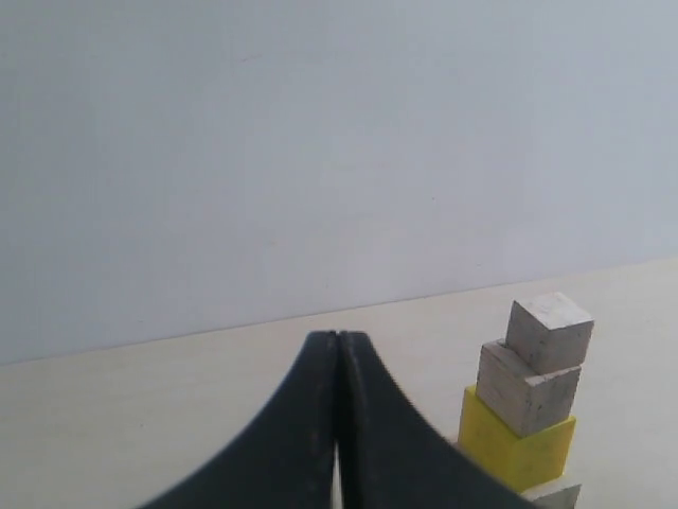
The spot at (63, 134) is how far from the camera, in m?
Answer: roughly 0.562 m
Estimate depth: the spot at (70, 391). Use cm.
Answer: roughly 60.9 cm
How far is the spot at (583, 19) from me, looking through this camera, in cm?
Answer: roughly 68.8 cm
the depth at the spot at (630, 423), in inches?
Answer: roughly 23.1 in
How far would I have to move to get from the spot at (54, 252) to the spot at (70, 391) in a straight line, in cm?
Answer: roughly 16.2 cm
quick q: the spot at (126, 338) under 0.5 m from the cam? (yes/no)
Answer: no
